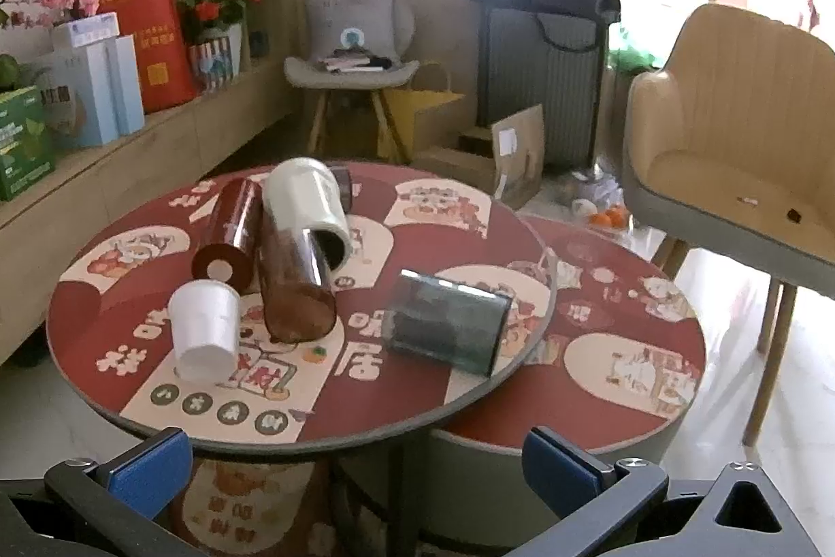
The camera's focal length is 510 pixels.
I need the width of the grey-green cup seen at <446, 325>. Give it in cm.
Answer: 6.6cm.
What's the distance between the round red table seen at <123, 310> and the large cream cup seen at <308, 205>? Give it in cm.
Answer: 22.0cm.
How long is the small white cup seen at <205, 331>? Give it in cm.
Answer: 8.4cm.
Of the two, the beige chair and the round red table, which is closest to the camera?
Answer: The round red table.
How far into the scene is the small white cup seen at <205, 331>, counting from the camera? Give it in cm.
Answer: 37.4cm.
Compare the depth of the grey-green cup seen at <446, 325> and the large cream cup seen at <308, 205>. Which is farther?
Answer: The large cream cup.
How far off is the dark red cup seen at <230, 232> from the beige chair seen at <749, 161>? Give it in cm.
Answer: 109.0cm.
